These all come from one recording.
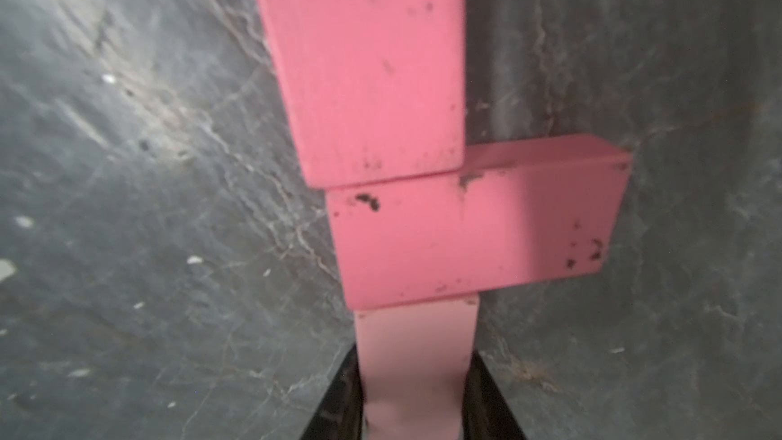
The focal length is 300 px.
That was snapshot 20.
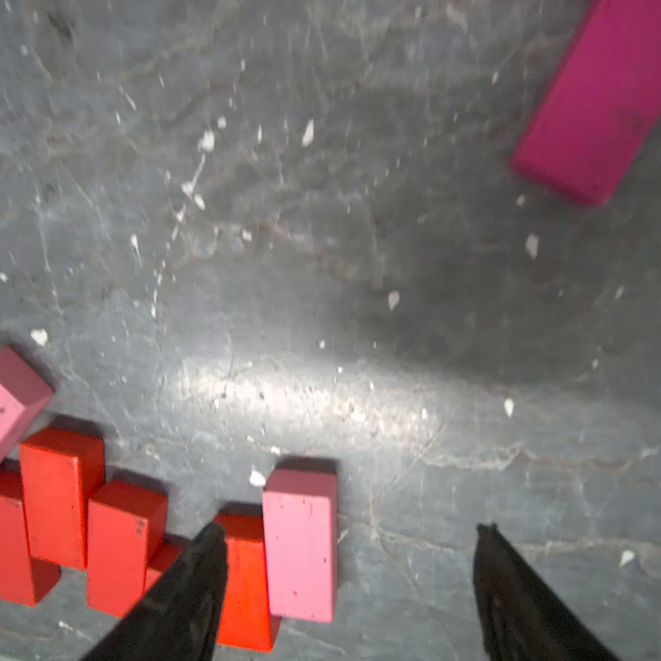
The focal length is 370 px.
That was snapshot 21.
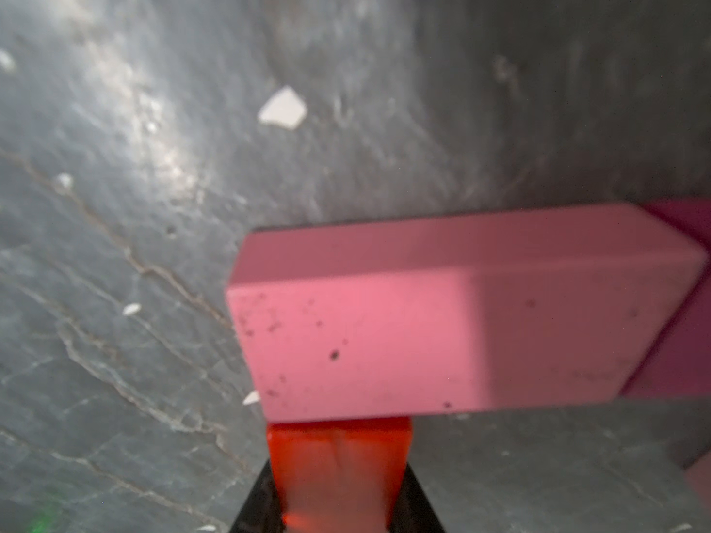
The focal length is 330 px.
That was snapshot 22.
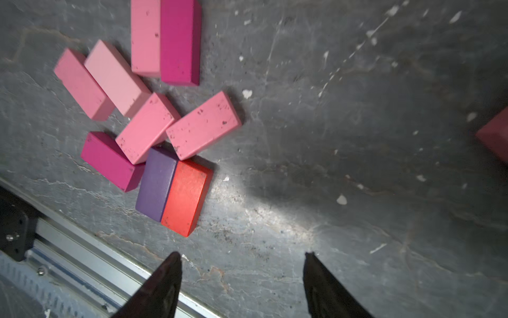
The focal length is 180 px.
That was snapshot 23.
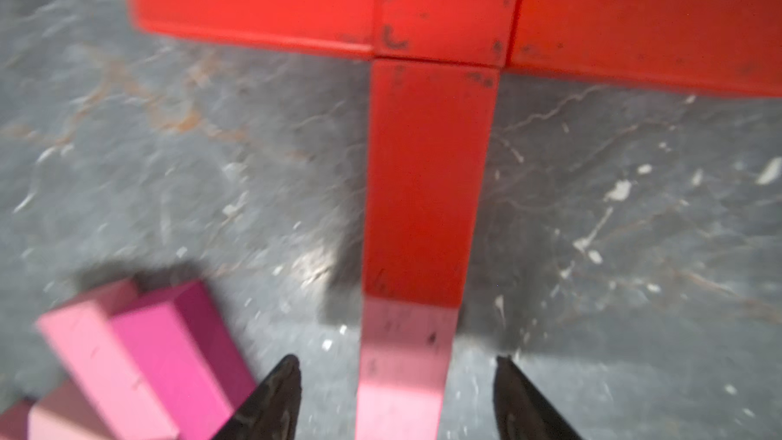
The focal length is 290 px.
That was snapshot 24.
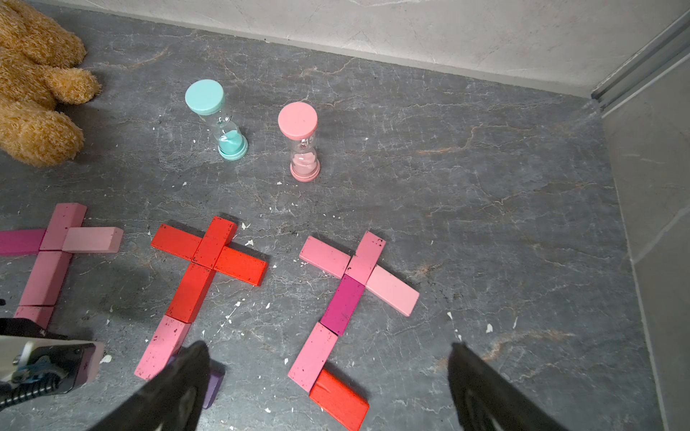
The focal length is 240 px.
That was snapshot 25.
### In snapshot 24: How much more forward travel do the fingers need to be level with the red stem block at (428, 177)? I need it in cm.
0.9 centimeters.

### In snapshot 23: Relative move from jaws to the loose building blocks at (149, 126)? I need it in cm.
8.5 centimeters left; 4.2 centimeters up; 8.9 centimeters forward.

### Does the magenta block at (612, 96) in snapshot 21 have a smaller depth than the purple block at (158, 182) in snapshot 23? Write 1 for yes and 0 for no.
1

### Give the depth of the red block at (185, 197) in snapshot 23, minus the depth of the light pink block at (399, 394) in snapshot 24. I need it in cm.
5.8 centimeters.

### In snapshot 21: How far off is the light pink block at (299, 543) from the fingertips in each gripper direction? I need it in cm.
2.4 centimeters left; 5.5 centimeters down; 3.8 centimeters forward.

